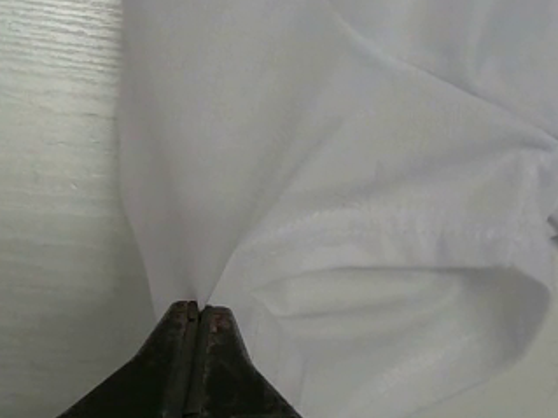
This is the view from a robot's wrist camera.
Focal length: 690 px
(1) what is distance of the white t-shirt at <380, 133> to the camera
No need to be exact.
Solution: The camera is 21 cm from the white t-shirt at <380, 133>.
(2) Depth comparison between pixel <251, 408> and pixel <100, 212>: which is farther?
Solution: Pixel <100, 212> is farther.
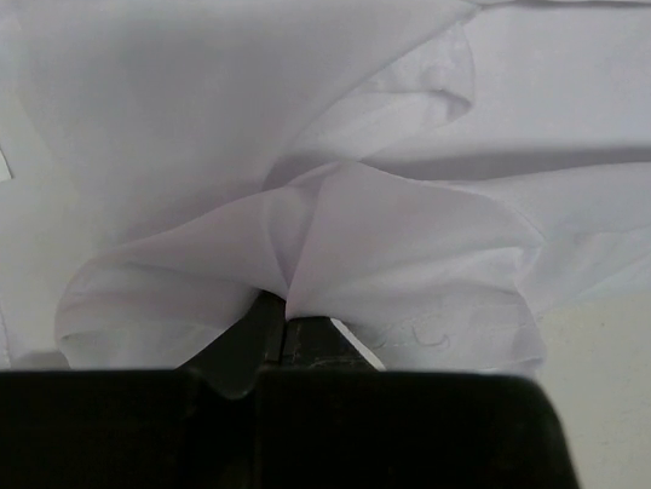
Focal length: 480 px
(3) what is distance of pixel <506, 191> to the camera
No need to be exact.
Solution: The camera is 20 cm from pixel <506, 191>.
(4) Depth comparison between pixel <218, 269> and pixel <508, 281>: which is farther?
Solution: Pixel <508, 281> is farther.
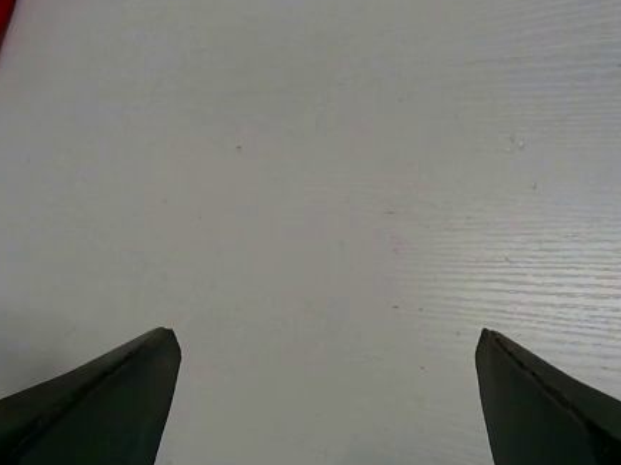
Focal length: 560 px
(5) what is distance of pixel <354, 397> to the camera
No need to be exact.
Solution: The camera is 28 cm from pixel <354, 397>.
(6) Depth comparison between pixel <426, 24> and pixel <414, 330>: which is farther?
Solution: Pixel <426, 24> is farther.
